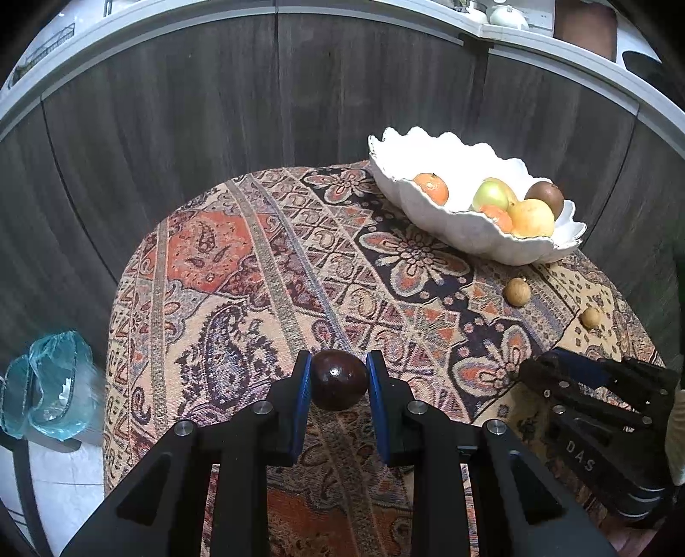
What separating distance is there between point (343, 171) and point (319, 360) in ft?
1.046

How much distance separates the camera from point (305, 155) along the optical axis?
1.451 feet

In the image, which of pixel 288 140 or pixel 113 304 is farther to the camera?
pixel 288 140

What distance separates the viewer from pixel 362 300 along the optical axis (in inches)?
8.04

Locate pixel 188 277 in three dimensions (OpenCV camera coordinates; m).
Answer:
(-0.137, -0.002, 0.207)

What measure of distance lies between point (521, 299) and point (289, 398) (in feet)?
0.701

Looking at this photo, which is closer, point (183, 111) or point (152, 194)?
point (183, 111)

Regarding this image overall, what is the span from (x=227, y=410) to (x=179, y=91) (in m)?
0.417

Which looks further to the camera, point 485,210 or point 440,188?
point 440,188

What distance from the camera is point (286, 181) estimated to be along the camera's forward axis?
1.108 ft

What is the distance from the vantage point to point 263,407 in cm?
7.4

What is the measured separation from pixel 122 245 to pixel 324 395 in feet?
1.638

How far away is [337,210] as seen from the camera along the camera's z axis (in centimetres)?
29.1

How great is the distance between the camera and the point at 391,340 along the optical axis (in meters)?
0.179

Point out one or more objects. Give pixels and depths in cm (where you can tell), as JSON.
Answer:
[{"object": "teal bag", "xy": [46, 386]}, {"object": "glossy dark fruit", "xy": [339, 379], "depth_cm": 10.1}, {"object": "cloth", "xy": [239, 274], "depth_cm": 21.3}]

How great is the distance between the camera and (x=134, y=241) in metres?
0.378

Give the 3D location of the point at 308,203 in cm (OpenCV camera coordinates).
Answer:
(-3.9, -8.7, 29.8)

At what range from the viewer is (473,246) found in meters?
0.208
